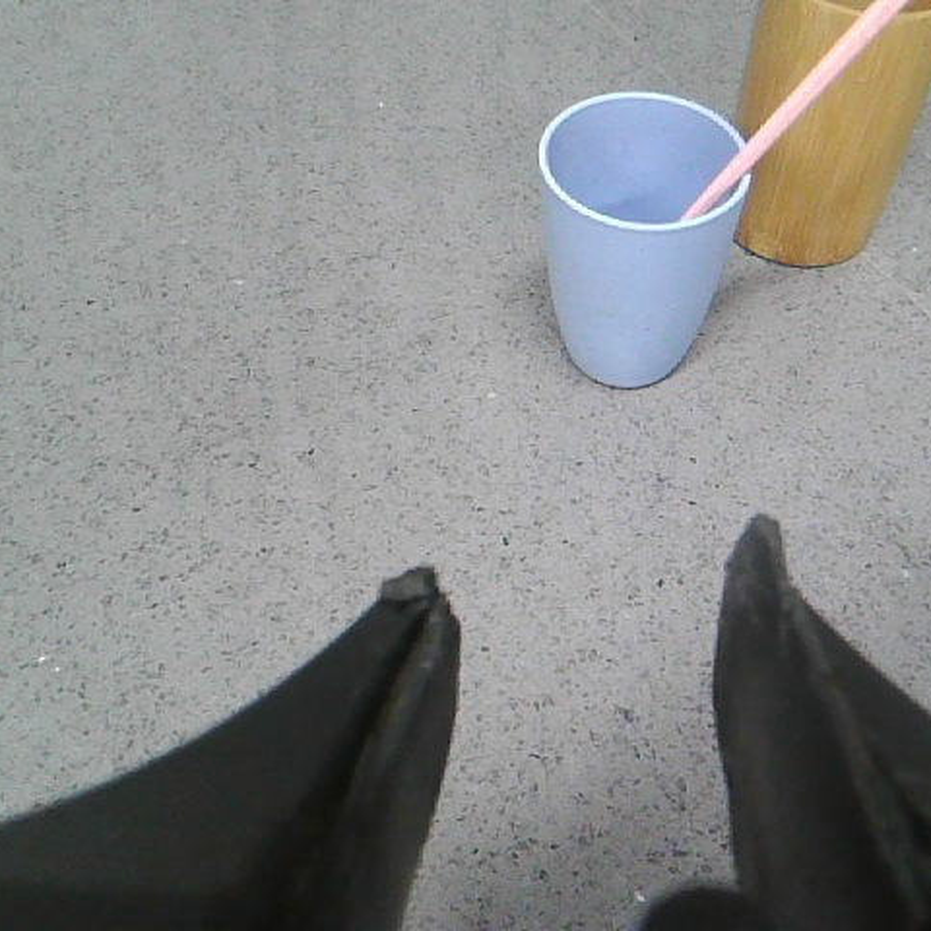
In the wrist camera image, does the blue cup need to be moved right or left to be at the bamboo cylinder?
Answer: Right
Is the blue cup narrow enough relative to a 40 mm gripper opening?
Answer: No
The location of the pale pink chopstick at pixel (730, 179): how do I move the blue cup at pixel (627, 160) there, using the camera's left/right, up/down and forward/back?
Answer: Right: 36 mm; down: 20 mm; back: 47 mm
